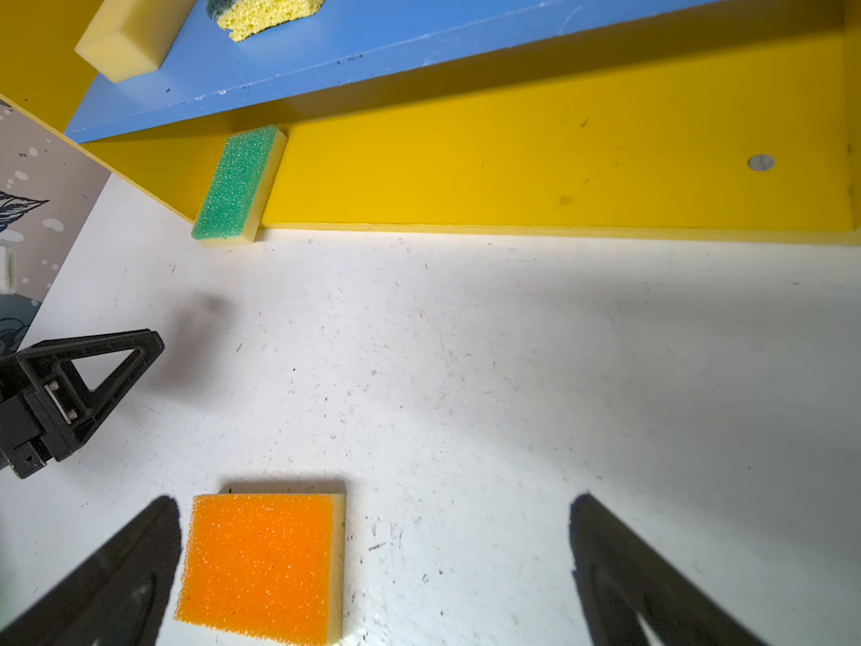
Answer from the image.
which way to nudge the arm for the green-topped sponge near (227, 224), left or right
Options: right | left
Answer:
left
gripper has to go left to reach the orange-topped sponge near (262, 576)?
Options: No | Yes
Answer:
Yes
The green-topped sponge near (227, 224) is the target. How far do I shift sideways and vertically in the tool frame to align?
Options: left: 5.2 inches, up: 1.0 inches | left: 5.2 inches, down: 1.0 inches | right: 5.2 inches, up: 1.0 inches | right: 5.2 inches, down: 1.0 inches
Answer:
left: 5.2 inches, down: 1.0 inches
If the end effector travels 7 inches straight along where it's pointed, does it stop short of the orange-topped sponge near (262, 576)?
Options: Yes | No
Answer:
No
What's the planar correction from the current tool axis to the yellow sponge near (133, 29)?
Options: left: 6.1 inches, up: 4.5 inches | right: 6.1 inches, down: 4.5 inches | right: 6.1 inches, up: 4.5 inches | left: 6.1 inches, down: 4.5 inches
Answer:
left: 6.1 inches, up: 4.5 inches
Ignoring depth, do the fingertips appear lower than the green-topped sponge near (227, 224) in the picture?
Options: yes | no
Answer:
yes
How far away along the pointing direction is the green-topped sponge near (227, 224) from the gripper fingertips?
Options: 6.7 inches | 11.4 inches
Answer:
11.4 inches
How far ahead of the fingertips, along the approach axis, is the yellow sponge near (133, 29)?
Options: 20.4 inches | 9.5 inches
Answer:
9.5 inches
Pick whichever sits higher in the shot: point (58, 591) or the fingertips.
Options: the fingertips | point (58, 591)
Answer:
the fingertips
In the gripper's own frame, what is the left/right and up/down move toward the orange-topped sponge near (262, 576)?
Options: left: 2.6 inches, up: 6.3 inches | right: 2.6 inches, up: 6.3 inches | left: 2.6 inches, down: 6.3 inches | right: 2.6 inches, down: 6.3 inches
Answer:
left: 2.6 inches, down: 6.3 inches
